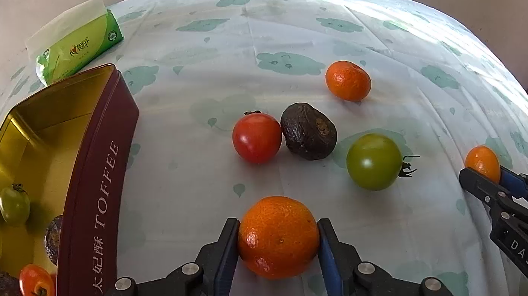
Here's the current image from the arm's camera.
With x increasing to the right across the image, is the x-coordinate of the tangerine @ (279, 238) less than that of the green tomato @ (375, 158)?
yes
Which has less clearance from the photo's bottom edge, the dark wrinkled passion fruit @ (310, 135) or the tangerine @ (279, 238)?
the tangerine
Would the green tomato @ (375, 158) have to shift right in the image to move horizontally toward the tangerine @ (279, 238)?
no
